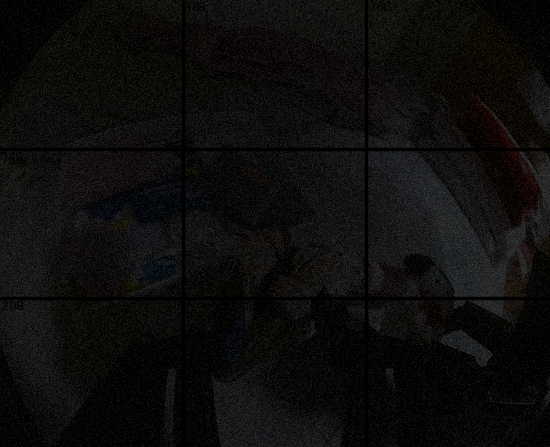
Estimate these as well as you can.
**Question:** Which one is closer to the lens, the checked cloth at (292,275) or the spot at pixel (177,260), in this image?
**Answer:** the checked cloth at (292,275)

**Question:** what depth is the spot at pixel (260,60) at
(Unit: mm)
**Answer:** 261 millimeters

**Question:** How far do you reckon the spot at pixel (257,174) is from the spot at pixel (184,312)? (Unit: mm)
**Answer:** 156 millimeters

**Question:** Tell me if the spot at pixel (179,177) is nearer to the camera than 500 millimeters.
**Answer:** yes

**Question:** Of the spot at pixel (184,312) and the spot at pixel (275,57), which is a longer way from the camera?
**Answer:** the spot at pixel (275,57)

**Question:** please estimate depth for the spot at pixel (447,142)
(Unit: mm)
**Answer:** 575 millimeters

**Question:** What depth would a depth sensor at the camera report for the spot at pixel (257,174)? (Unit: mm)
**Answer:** 217 millimeters

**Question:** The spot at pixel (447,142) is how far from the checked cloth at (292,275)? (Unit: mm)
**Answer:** 883 millimeters

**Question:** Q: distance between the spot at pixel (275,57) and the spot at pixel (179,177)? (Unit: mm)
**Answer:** 267 millimeters

